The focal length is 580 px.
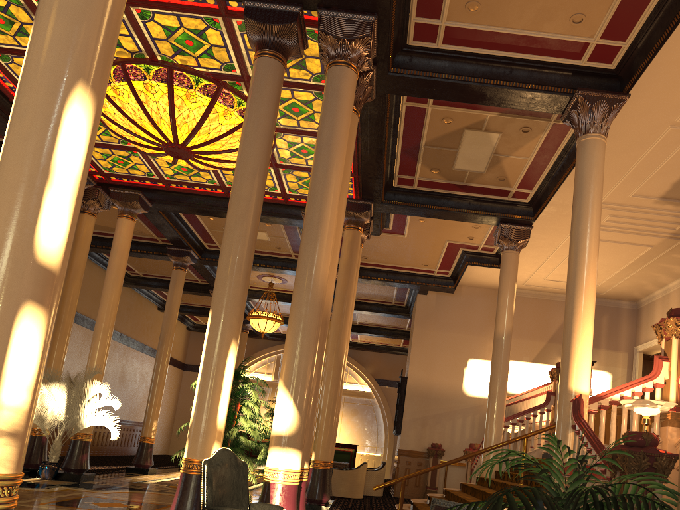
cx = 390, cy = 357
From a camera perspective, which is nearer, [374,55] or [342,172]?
[342,172]

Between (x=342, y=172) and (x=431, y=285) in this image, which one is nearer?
(x=342, y=172)

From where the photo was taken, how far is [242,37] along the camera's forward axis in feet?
24.2

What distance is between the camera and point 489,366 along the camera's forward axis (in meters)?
16.8

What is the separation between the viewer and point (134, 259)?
58.8 ft

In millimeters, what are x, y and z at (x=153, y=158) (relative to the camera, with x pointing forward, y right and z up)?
(10961, -4453, 3787)

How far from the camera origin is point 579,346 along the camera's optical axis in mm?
6810

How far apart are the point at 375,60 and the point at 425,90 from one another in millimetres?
815

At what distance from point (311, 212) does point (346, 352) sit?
18.8 feet

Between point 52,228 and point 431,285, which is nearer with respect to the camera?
point 52,228

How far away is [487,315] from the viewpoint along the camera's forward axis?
17071 mm

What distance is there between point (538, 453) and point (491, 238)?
503 cm

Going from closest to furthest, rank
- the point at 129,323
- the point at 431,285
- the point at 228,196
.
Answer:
the point at 228,196
the point at 431,285
the point at 129,323

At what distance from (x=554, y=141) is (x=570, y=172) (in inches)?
23.6

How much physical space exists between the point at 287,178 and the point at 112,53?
8597mm

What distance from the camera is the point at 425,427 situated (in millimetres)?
16494

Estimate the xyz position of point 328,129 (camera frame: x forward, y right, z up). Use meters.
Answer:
(6.27, -0.65, 2.48)

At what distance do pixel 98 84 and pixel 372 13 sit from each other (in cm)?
452

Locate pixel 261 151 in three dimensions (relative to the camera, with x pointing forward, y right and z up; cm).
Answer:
(624, -137, 223)

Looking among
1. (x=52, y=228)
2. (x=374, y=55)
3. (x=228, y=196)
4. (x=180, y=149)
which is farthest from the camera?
(x=228, y=196)

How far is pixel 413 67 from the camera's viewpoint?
24.0ft

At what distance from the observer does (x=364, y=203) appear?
11.1 metres

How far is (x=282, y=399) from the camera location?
581 cm
